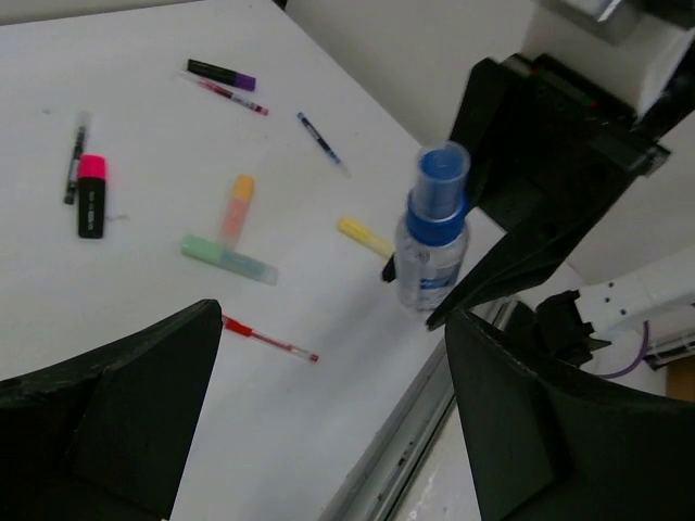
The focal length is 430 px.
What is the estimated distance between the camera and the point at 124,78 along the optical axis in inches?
23.14

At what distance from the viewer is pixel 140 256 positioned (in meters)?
0.47

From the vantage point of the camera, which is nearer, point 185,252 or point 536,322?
point 185,252

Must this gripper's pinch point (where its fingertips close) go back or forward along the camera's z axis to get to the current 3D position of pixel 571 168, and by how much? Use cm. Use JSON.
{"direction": "forward", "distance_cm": 3.4}

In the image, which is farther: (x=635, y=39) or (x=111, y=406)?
(x=635, y=39)

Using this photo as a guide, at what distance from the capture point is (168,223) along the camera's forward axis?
50.8cm

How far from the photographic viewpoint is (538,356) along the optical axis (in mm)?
96

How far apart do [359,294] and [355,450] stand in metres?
0.20

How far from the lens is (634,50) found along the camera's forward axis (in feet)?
0.52

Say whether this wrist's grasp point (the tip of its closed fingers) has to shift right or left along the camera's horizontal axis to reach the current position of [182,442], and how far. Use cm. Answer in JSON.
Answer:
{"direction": "left", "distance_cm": 4.0}

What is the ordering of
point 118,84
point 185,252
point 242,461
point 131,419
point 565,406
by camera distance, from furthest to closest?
1. point 118,84
2. point 185,252
3. point 242,461
4. point 131,419
5. point 565,406

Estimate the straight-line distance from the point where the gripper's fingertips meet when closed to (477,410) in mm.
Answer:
60

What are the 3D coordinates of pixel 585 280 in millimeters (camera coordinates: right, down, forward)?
(472, 32, 839)

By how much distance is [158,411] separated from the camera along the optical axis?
103 millimetres

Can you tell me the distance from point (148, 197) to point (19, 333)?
0.665 feet

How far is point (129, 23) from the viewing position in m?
0.65

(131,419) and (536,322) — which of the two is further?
(536,322)

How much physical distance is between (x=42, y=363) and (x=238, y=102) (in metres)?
0.46

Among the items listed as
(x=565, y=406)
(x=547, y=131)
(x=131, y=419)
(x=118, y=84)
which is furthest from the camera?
(x=118, y=84)

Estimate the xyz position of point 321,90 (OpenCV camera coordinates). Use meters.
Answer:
(-0.047, -0.319, 0.780)

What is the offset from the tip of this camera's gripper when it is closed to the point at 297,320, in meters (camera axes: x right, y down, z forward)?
(-0.055, 0.052, 0.371)

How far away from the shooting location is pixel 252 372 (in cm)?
46.4

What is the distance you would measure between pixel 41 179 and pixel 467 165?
49.8 centimetres

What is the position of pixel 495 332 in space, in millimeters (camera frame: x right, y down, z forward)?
(40, 18, 114)

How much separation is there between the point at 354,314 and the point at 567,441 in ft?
1.64

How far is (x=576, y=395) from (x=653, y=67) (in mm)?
153

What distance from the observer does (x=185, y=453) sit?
12.1 centimetres
